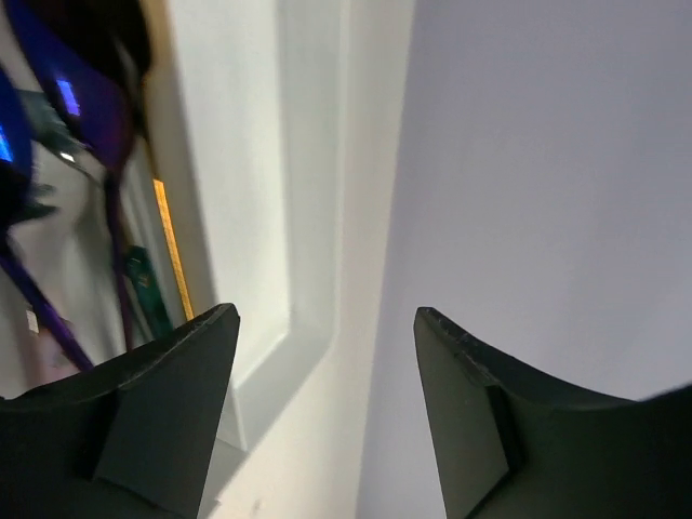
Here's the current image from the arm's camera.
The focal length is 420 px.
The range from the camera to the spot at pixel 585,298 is 439 mm.
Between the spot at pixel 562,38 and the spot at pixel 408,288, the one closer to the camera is the spot at pixel 562,38.
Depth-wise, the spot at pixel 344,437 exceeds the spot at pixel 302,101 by 334 mm.
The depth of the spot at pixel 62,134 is 113 mm.
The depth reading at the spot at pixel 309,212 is 260 mm.
